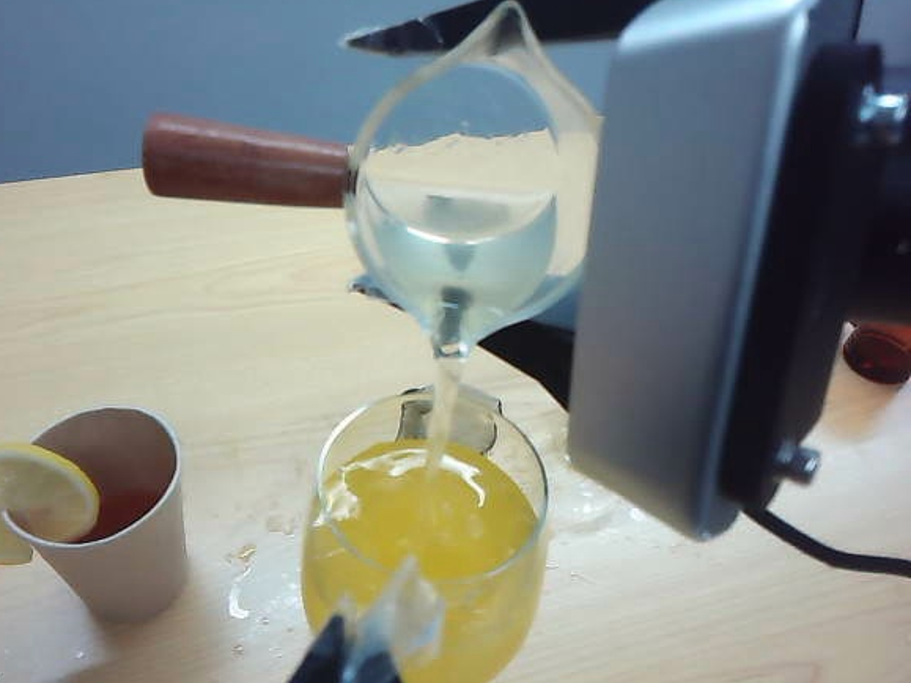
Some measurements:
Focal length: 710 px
1. longest dimension the reddish-brown stub handle at [203, 159]
(Unit: cm)
approximately 4.5 centimeters
2. Could you tell me the width of the reddish-brown stub handle at [203, 159] in cm?
approximately 1.7 centimeters
